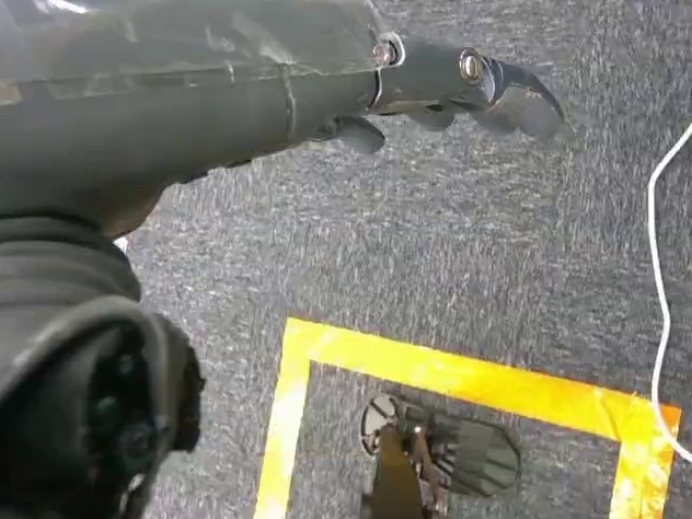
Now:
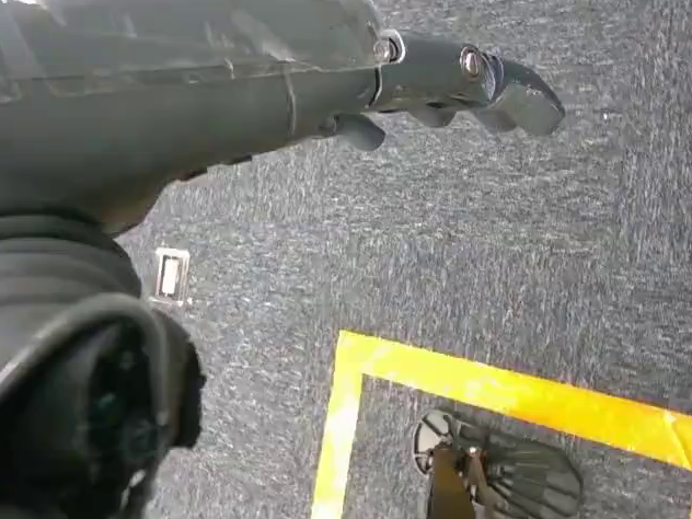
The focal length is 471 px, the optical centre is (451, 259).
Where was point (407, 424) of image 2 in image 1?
[354, 408]
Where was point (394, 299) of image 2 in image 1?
[342, 287]
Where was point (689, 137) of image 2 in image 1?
[619, 136]
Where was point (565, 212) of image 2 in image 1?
[507, 204]
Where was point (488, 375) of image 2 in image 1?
[434, 358]
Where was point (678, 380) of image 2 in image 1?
[606, 359]
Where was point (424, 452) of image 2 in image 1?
[370, 434]
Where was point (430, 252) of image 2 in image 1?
[378, 241]
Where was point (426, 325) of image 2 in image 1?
[374, 312]
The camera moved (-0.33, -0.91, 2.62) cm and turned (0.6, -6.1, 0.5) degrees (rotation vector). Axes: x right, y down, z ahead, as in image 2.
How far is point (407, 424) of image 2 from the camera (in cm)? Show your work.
Match in image 1: (354, 408)
Lens distortion: small
Corrected for the turn = (354, 408) rotated by (-0.6, 6.1, -0.5) degrees = (406, 412)
Shift in y = 412 - 424 = -12 px
Pixels from centre = 412 - 259 = 153 px
Depth = (focal length * move down - pixels from centre * move ahead) / shift = (471 * (-0.91) - 153 * 2.62) / (-12) = (-428.61 - 400.86) / (-12) = -829.47 / (-12) = 69.1 cm
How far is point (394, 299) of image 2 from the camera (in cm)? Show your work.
Match in image 1: (342, 287)
Lens distortion: small
Corrected for the turn = (342, 287) rotated by (-0.6, 6.1, -0.5) degrees = (394, 292)
Shift in y = 292 - 299 = -7 px, too small to triangulate
Depth by eye ≈ 72.2 cm
